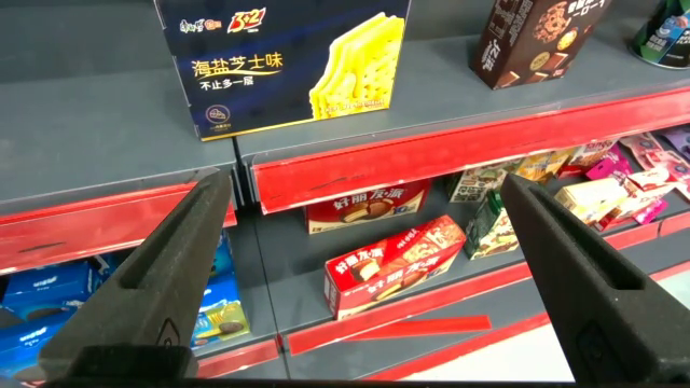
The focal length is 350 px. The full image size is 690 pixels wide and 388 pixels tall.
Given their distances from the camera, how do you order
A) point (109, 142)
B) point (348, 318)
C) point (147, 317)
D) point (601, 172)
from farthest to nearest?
point (601, 172), point (348, 318), point (109, 142), point (147, 317)

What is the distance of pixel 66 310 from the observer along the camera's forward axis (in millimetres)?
480

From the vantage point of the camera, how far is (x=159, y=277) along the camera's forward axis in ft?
0.244

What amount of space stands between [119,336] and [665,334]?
0.097 m

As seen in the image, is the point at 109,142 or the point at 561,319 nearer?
the point at 561,319

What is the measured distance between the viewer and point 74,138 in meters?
0.277

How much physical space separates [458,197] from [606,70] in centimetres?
42.1

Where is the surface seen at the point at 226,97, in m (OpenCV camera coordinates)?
(-0.087, -0.070, 0.264)

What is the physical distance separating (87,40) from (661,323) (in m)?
0.474

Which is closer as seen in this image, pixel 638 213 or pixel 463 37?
pixel 463 37

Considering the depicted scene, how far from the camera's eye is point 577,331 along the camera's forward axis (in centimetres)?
8.1

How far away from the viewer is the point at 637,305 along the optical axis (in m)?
0.069

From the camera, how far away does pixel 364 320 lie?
64.0 cm

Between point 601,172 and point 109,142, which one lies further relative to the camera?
point 601,172

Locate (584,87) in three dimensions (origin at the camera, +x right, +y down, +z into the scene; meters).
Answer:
(0.249, -0.107, 0.364)

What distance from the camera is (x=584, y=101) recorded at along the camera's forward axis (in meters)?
0.353

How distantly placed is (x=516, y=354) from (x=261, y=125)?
99.9 centimetres

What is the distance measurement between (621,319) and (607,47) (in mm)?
478

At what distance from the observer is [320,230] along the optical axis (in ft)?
2.359

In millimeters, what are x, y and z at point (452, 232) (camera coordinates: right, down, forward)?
(196, 73, 638)

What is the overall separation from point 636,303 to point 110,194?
29.3 centimetres

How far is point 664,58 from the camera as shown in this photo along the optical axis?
38.3cm

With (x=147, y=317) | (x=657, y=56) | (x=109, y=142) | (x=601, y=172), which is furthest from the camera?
(x=601, y=172)
